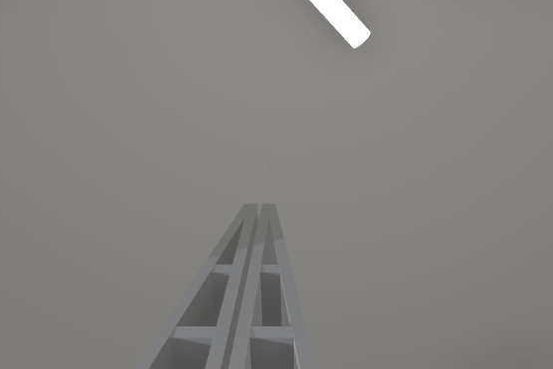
Is pixel [411, 86] on the gripper's right or left side?

right

What is the distance between the camera and pixel [118, 301] (m)?

0.173

Report pixel [118, 301]'s offset above or below the gripper's aim line in the gripper's own frame. Measure in m. Use signs: + is down.

0.064

